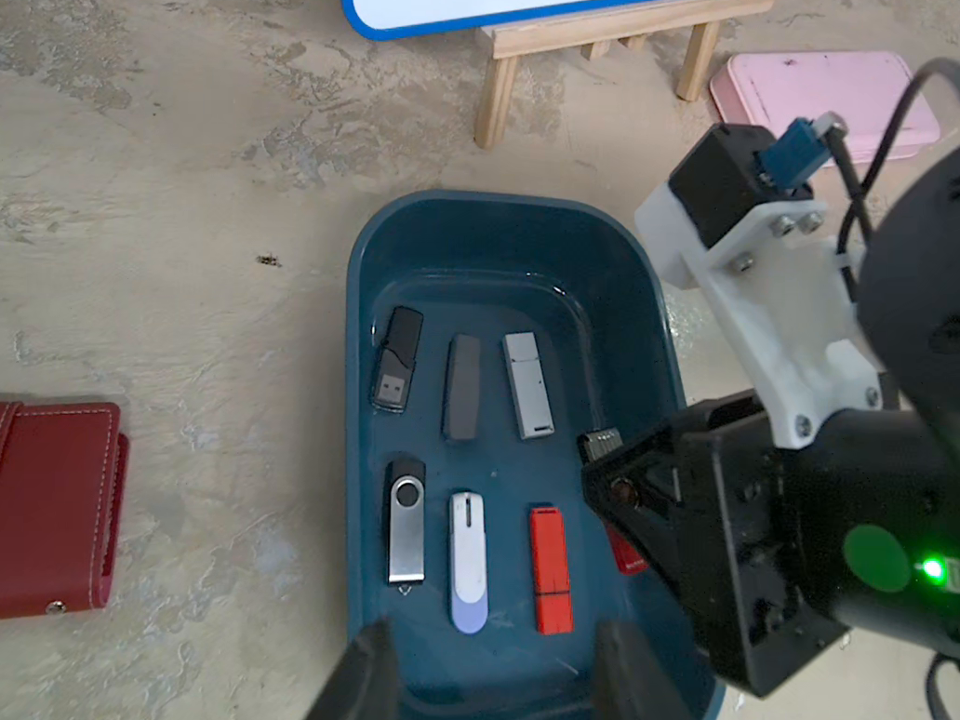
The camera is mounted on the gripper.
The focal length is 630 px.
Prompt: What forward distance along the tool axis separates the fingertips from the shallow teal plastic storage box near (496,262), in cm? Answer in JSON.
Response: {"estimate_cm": 27.1}

